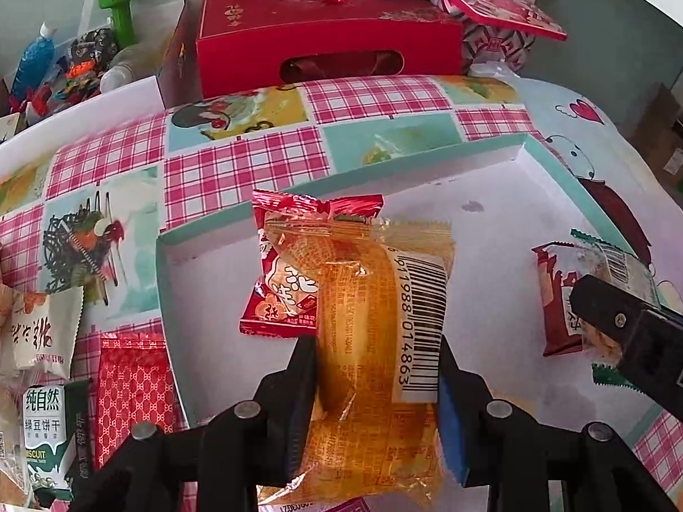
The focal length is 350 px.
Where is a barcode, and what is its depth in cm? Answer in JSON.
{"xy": [419, 274], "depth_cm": 10.0}
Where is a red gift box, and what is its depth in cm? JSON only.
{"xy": [274, 37], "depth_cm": 31.3}
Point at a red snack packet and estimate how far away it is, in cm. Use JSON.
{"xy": [280, 307], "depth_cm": 17.2}
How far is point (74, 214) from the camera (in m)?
0.198
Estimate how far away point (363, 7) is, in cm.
36.1
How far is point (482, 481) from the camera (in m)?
0.062
